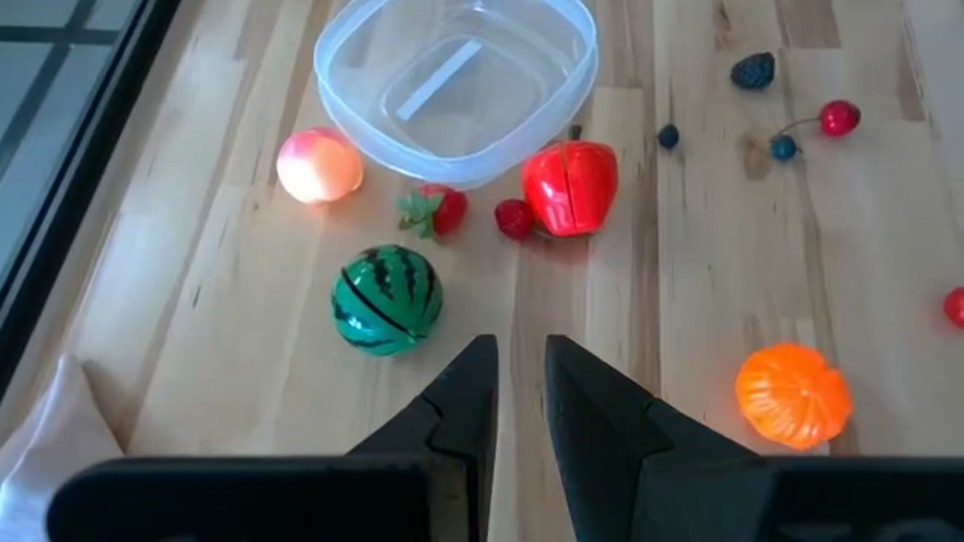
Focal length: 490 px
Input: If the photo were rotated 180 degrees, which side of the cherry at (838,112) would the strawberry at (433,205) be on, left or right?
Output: right
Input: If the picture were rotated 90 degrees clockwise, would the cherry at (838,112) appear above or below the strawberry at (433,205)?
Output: below
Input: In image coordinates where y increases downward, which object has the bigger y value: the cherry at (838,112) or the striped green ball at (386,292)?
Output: the striped green ball
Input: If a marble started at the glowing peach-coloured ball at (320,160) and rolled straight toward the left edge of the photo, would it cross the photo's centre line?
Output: no
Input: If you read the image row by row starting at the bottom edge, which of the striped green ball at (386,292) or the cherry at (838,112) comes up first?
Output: the striped green ball
